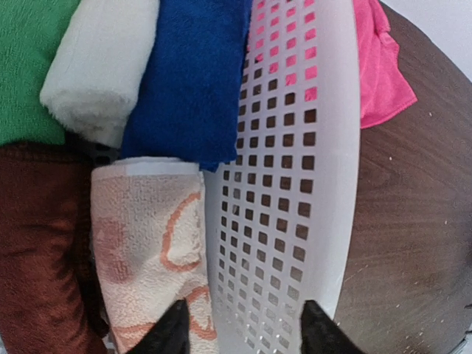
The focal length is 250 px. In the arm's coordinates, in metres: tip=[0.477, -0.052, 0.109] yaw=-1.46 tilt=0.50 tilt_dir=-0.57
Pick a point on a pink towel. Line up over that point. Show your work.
Pink towel: at (387, 94)
Going straight down, the gripper lands at: (204, 247)
Offset right in the picture ~ 0.188 m
Offset up in the picture ~ 0.143 m
Picture right, in the arm's axes = (cos(yaw), sin(yaw)) = (cos(-1.46), sin(-1.46)) = (0.111, -0.994)
Picture up, in the arm's axes = (-sin(yaw), cos(yaw)) = (0.994, 0.111)
Move = offset right * picture right + offset up * picture up = 0.188 * (0.111, -0.994) + 0.143 * (0.994, 0.111) = (0.163, -0.171) m
Goal = tip + move = (0.477, -0.052) + (0.163, -0.171) = (0.640, -0.223) m
Distance to move = sqrt(0.163**2 + (-0.171)**2) = 0.236 m
Lined up to begin with (within 0.02 m)? 0.236 >= 0.02, so no
